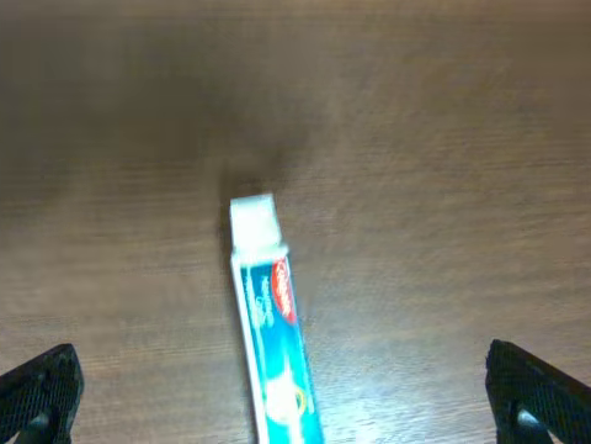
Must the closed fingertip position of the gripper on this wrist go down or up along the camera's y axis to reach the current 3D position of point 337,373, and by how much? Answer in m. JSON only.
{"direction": "down", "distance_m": 0.029}

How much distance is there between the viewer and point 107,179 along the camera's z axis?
5.92 inches

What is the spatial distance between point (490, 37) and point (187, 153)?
14.7 cm

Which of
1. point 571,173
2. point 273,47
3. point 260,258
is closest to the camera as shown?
point 260,258

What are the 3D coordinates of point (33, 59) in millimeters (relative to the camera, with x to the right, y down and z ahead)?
(-99, -61, 145)

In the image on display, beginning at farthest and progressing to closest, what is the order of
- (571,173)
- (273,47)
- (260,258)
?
(571,173)
(273,47)
(260,258)

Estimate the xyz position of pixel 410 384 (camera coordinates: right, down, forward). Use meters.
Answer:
(0.050, 0.071, 0.178)

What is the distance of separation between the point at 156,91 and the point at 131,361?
0.11 meters

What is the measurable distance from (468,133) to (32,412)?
18.6cm

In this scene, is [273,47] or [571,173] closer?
[273,47]

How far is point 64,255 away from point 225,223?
0.06 meters

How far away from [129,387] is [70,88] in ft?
0.39

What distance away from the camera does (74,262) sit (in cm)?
14.8

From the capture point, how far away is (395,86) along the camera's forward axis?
17.7cm

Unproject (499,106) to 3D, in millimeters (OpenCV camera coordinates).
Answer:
(93, -53, 188)

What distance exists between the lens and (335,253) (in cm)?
17.0

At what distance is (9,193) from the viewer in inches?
5.62

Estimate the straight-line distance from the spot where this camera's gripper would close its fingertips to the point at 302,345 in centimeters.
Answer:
5.8

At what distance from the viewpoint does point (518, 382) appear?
0.279ft

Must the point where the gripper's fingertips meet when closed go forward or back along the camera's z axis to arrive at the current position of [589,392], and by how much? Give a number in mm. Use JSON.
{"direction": "back", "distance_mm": 23}

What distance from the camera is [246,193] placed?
162 millimetres

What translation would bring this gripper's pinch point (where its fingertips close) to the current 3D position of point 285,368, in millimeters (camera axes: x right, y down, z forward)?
(2, 19, 52)

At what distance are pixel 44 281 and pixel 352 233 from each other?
4.86 inches

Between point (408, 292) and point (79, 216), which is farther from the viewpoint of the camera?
point (408, 292)

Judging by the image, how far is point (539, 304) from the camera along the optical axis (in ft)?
0.63

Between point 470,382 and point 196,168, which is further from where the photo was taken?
point 470,382

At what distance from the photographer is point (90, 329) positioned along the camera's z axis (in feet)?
0.49
